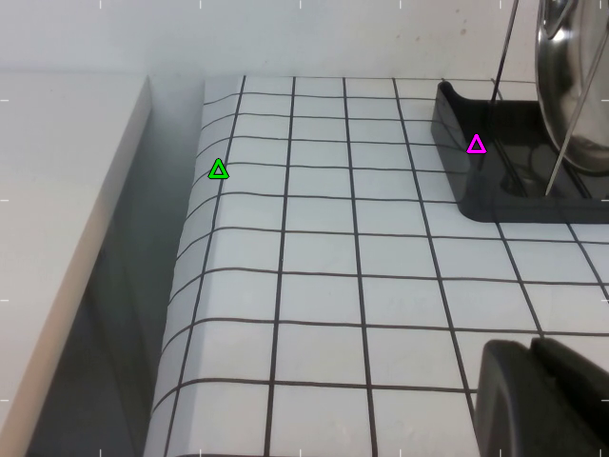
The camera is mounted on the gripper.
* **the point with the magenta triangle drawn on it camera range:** 51.2 cm
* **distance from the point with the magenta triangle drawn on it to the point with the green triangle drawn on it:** 23.0 cm
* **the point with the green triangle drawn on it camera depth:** 45.5 cm
